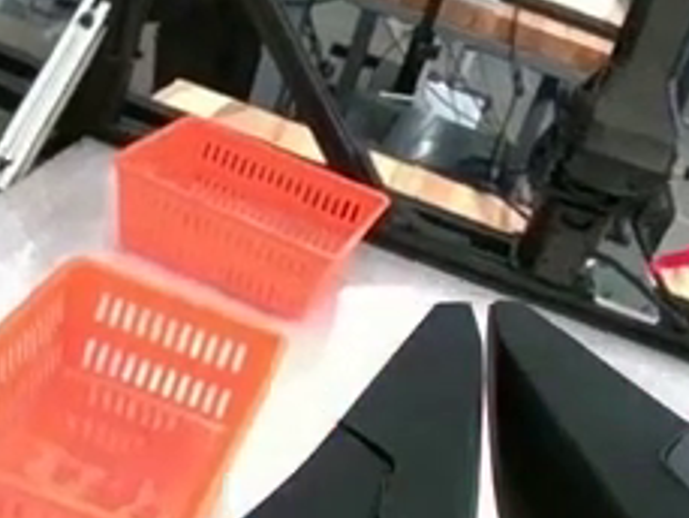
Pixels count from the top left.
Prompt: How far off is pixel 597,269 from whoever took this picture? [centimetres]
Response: 71.0 cm

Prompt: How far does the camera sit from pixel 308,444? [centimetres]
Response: 49.7 cm

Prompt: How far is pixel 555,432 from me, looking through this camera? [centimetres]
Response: 7.6 cm

